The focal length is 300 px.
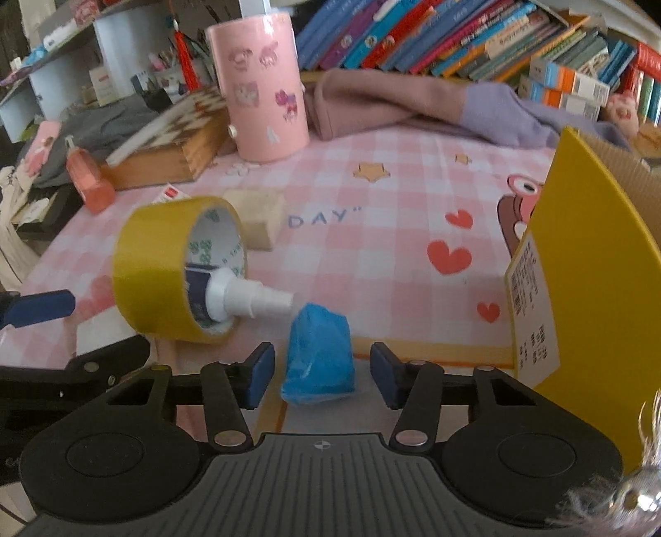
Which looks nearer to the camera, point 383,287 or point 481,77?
point 383,287

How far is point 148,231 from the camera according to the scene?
5.00 inches

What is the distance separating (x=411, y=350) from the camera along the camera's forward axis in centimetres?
16.5

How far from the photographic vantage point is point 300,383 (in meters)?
0.122

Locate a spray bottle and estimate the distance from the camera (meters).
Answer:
[244, 295], 0.166 meters

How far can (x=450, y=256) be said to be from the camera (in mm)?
207

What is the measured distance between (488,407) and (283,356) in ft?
0.414

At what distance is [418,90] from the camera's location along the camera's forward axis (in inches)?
12.24

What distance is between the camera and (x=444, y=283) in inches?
7.59

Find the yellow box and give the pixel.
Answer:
[578, 269]

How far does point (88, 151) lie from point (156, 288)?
367 millimetres

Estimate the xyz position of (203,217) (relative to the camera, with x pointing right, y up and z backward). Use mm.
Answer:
(-72, 35, -178)

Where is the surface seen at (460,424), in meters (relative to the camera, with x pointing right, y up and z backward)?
(0.069, -0.073, -0.128)

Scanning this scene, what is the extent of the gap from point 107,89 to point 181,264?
2.518 ft

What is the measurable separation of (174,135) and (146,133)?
5.1 centimetres

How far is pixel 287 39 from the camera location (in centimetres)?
23.0

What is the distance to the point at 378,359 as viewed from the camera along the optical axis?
111 millimetres

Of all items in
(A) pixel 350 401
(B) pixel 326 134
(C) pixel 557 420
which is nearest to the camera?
(C) pixel 557 420

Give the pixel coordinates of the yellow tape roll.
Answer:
[165, 269]

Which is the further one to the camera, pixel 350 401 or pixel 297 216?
pixel 297 216
